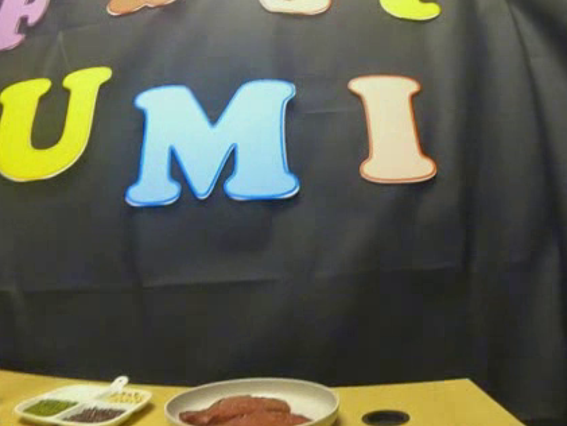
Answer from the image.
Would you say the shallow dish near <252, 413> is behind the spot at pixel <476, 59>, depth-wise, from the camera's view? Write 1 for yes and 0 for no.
0
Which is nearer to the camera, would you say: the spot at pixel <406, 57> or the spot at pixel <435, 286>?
the spot at pixel <435, 286>
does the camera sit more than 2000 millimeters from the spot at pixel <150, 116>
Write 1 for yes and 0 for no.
0
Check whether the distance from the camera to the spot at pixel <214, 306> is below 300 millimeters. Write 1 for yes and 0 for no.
0
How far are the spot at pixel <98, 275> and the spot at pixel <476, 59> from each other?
1011 millimeters
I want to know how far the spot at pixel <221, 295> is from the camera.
827 millimeters
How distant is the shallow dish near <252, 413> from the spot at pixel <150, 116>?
753 millimeters
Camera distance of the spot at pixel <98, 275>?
848 millimeters
